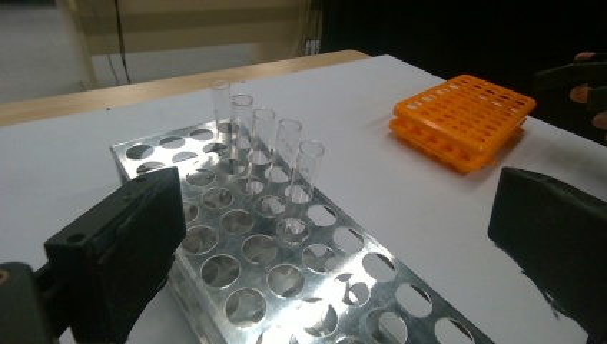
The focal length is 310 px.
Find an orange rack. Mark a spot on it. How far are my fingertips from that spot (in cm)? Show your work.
Where the fingertips would meet: pixel (331, 189), depth: about 11.2 cm
Orange rack: pixel (455, 121), depth: about 38.5 cm
Forward = object depth - fingertip depth = 38.5 - 11.2 = 27.3 cm
Right of the fingertips: about 18.2 cm
Down from the fingertips: about -6.9 cm
Straight-line distance = sqrt(forward^2 + right^2 + down^2) = sqrt(27.3^2 + 18.2^2 + (-6.9)^2) = 33.5 cm
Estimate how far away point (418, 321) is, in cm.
14.7
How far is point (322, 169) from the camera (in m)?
0.351
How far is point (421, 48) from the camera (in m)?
1.310
